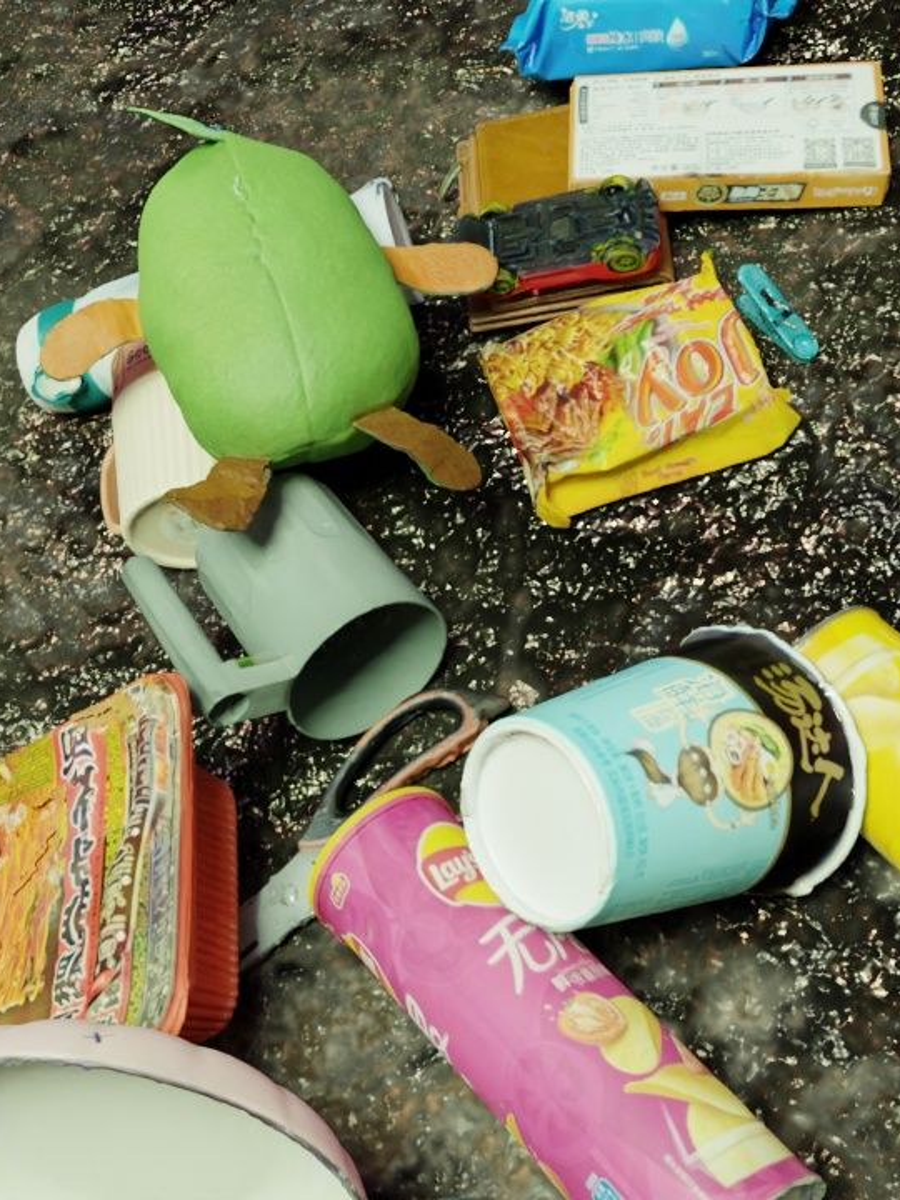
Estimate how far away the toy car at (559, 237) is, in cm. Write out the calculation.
Endpoints: (454, 241), (654, 193)
Actual size: about 10.2 cm
Size in pixels = sqrt((654 - 454)^2 + (241 - 193)^2) = 206 px
Focal length: about 1530 px
Distance = focal length * actual size / size in pixels = 1530 * 10.2 / 206 = 75.8 cm
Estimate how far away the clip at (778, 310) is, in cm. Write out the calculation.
Endpoints: (737, 269), (810, 361)
Actual size: about 5.6 cm
Size in pixels = sqrt((810 - 737)^2 + (361 - 269)^2) = 117 px
Distance = focal length * actual size / size in pixels = 1530 * 5.6 / 117 = 73.2 cm
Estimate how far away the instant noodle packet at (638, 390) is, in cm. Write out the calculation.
Endpoints: (514, 449), (759, 349)
Actual size: about 12.6 cm
Size in pixels = sqrt((759 - 514)^2 + (449 - 349)^2) = 265 px
Distance = focal length * actual size / size in pixels = 1530 * 12.6 / 265 = 72.7 cm
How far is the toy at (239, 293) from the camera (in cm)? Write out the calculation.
Endpoints: (130, 110), (471, 488)
Actual size: about 24.4 cm
Size in pixels = sqrt((471 - 130)^2 + (488 - 110)^2) = 509 px
Distance = focal length * actual size / size in pixels = 1530 * 24.4 / 509 = 73.3 cm
